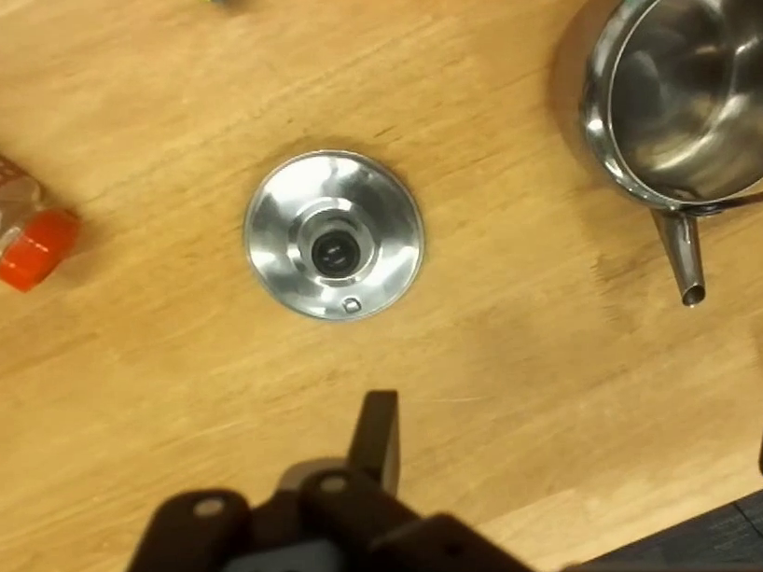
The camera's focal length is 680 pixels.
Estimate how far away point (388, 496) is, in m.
0.111
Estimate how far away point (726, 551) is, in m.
1.543
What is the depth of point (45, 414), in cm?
40.1
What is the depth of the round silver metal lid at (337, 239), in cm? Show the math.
True size ≈ 9.4 cm
Endpoints: (275, 169), (393, 303)
Size in the image = √((393 - 275)² + (303 - 169)²) = 179 px
Distance from the camera = focal length · true size / size in the image = 680 · 9.4 / 179 = 35.7 cm
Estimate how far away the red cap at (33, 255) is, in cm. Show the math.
True size ≈ 4.3 cm
Endpoints: (10, 284), (67, 213)
Size in the image = √((67 - 10)² + (284 - 213)²) = 91 px
Distance from the camera = focal length · true size / size in the image = 680 · 4.3 / 91 = 32.1 cm
